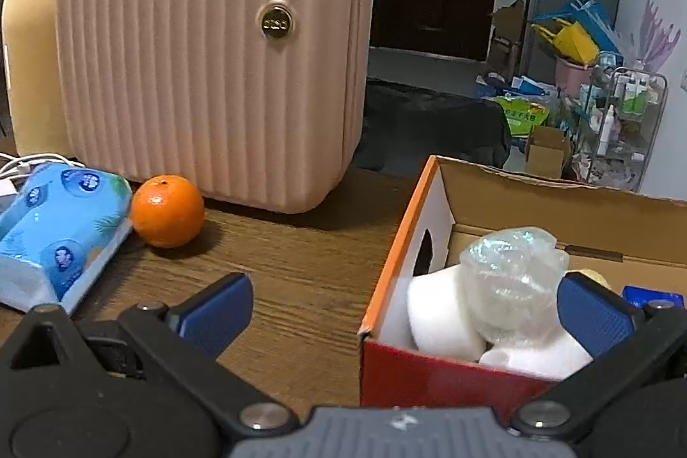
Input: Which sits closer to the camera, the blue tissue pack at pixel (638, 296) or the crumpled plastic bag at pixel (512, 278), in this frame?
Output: crumpled plastic bag
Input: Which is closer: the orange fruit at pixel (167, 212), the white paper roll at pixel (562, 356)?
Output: white paper roll
